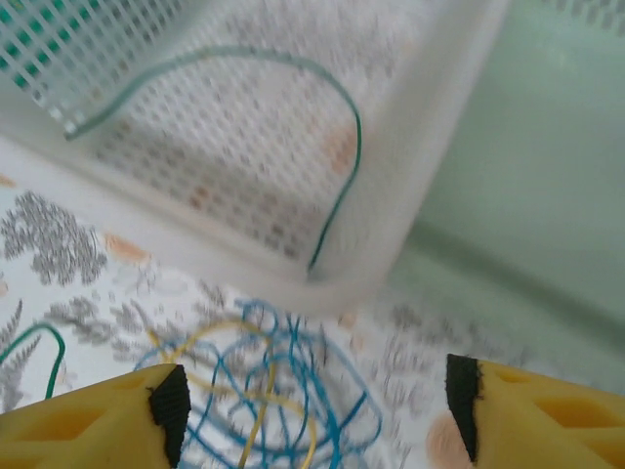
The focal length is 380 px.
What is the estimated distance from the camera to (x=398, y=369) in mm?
255

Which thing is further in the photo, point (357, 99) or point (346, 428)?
point (357, 99)

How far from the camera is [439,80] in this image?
21.4 cm

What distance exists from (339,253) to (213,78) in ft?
0.634

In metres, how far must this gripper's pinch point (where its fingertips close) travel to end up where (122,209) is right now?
0.121

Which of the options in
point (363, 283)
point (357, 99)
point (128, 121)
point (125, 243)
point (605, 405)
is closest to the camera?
point (605, 405)

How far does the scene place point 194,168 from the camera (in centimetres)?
28.3

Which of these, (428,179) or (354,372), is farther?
(354,372)

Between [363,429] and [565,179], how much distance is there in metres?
0.254

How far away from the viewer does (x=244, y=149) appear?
292 millimetres

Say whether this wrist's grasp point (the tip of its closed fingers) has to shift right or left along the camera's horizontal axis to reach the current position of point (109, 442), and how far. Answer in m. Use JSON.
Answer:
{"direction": "left", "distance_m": 0.034}

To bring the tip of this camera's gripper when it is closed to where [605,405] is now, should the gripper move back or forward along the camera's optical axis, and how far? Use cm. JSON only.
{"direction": "back", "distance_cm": 2.7}

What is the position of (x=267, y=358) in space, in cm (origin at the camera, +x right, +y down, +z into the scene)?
(-3.2, 8.1, 25.1)

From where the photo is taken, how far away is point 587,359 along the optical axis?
0.265m

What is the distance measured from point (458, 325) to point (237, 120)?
0.739 ft

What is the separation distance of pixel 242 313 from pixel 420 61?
0.251m

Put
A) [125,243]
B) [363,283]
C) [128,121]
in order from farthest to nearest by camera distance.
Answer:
[128,121]
[125,243]
[363,283]

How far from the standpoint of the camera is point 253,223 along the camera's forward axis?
0.274m

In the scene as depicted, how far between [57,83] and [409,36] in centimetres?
28.7

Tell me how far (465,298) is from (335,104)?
0.599 ft

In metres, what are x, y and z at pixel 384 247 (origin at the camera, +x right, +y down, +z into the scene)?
(0.030, 0.006, 0.169)

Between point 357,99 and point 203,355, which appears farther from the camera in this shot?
point 357,99

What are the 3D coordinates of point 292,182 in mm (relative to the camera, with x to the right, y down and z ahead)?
(-17, -39, 287)

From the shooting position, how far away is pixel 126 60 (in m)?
0.302

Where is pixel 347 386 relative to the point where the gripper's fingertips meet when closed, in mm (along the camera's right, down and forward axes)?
(20, 64, 156)

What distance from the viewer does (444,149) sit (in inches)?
7.49

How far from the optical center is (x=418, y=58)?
1.067 feet
